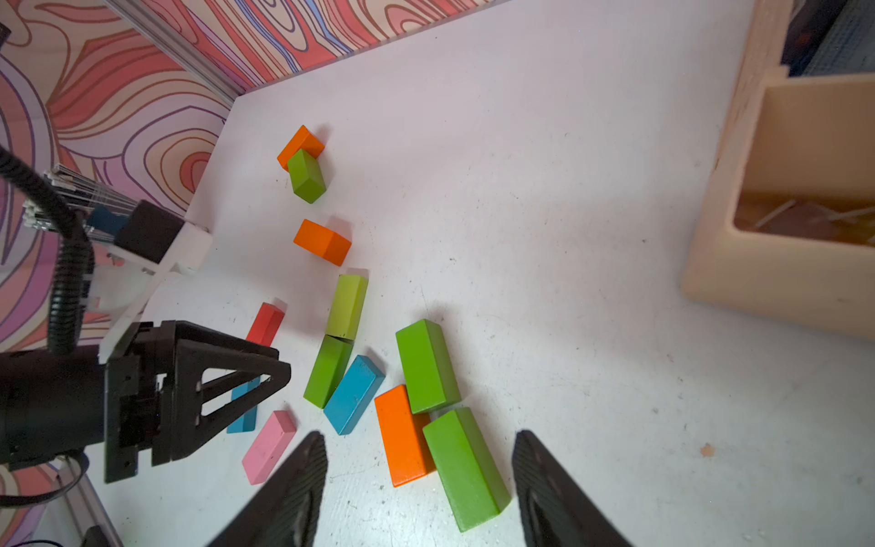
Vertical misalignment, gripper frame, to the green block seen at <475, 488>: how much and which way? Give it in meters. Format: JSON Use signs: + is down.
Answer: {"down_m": 0.110}
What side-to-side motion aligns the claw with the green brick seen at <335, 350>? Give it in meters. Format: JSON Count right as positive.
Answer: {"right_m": -0.087}
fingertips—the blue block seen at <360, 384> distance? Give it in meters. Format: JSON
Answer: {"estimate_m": 0.194}
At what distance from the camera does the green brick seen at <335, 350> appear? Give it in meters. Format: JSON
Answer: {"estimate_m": 0.299}
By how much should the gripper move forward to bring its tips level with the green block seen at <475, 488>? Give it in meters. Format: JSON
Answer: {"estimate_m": 0.053}
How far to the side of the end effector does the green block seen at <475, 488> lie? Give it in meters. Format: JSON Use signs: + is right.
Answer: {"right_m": 0.032}
